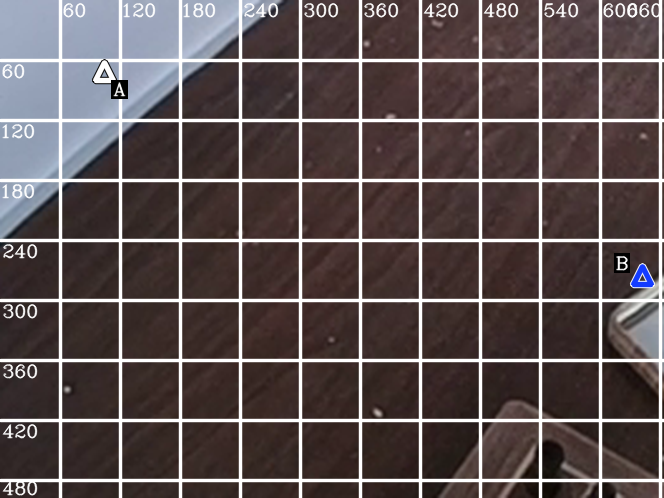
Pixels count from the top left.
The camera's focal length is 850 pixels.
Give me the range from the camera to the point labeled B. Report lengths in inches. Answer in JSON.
{"estimate_in": 18.6}
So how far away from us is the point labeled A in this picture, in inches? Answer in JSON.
{"estimate_in": 23.9}
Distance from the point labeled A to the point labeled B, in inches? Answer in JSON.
{"estimate_in": 15.8}
